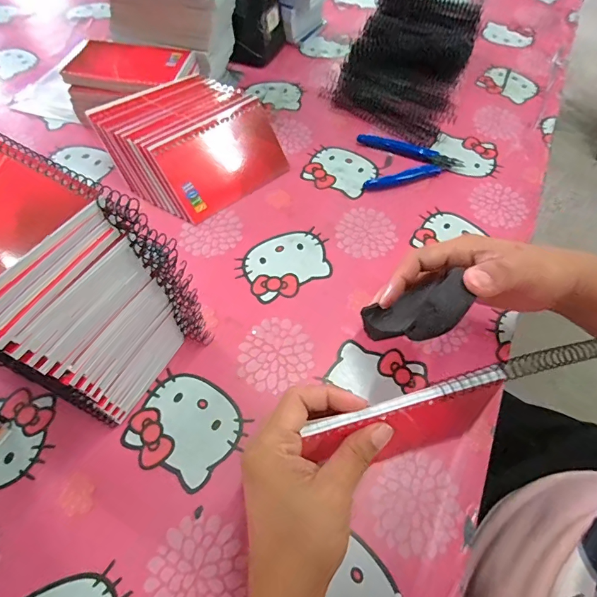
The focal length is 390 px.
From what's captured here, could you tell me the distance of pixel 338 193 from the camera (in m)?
0.438

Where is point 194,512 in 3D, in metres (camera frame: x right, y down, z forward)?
(-0.072, 0.147, 0.272)

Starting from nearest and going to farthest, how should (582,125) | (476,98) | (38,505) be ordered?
(38,505) → (476,98) → (582,125)

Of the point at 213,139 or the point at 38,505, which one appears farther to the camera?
the point at 213,139

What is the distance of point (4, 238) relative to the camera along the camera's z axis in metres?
0.191

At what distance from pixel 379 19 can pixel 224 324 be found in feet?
1.687

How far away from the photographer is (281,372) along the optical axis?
0.326 meters

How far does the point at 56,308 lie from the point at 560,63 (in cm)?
73.0

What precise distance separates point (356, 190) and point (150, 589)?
0.392 metres

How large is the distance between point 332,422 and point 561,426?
0.336 metres

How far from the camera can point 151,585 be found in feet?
0.817

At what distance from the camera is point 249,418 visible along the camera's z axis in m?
0.306

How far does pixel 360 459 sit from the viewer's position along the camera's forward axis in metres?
0.222

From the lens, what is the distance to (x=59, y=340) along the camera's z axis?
216 mm

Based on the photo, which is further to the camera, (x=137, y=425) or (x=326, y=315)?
(x=326, y=315)

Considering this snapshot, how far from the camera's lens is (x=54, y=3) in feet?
2.077

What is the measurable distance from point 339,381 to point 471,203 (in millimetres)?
255

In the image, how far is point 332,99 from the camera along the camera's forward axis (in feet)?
1.708

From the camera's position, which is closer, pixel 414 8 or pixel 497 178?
pixel 497 178

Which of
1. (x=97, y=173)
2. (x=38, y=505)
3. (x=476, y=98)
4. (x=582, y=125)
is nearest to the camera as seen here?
(x=38, y=505)

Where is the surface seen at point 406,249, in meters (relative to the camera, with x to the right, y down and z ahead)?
(0.109, -0.049, 0.397)

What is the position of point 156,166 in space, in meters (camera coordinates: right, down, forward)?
(-0.141, -0.131, 0.390)

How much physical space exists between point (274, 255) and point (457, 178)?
236 mm
